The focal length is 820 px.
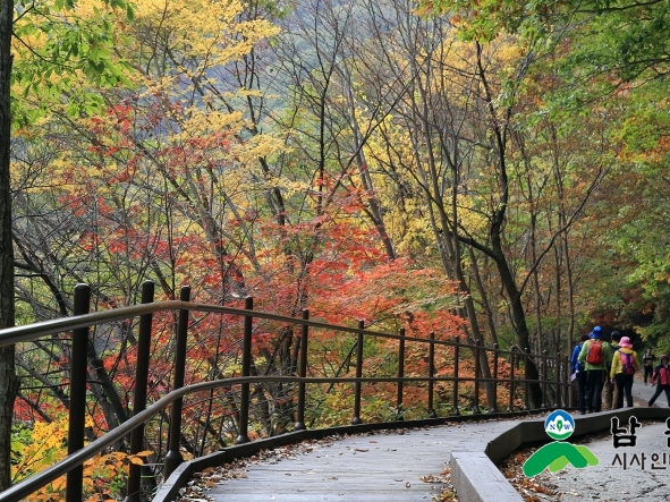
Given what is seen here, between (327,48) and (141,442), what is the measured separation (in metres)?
15.4

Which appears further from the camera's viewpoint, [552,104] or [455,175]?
[455,175]

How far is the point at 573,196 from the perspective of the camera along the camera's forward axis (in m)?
22.4

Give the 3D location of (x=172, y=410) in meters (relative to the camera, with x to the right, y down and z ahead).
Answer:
(-0.96, 0.95, 4.82)

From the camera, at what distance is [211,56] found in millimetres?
16408

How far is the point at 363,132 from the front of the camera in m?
19.9

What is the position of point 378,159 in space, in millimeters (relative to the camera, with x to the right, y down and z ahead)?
(1039, -2220, 19790)

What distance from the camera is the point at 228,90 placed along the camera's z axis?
61.6 feet

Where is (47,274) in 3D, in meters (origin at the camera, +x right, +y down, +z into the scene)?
(-3.35, 0.28, 9.44)

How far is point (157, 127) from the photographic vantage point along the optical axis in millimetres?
12636

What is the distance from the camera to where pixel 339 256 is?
46.4 feet

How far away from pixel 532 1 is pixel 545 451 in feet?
17.4

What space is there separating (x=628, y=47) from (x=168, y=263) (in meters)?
6.95

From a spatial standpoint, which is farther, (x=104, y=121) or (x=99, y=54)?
(x=104, y=121)

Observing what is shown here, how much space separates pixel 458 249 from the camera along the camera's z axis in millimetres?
18887

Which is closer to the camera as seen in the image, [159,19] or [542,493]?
[542,493]

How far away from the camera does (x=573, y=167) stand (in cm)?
2152

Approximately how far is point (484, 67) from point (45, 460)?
526 inches

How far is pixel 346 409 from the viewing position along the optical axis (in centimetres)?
1514

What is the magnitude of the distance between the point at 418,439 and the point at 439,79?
12336 millimetres

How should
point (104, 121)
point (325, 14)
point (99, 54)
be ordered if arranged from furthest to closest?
point (325, 14) → point (104, 121) → point (99, 54)

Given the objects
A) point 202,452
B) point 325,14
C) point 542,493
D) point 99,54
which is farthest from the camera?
point 325,14

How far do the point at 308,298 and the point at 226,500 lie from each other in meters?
8.85
